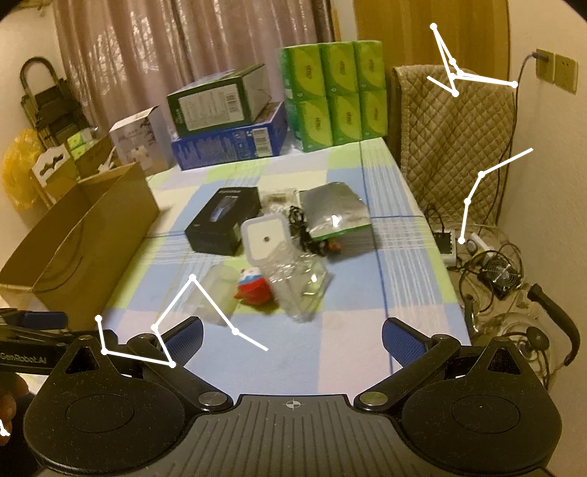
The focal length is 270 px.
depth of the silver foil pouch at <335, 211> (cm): 36
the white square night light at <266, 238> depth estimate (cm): 37
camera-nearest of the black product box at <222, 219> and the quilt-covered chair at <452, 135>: black product box
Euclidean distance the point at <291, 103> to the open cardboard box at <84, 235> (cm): 51
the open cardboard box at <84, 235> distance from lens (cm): 33
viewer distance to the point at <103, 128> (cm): 153
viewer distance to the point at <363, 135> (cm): 65
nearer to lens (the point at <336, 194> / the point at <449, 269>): point at <336, 194>
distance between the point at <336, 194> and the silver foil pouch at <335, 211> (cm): 4
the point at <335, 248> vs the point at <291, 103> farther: point at <291, 103>
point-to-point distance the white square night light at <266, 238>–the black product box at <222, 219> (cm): 9
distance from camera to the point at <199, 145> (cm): 63
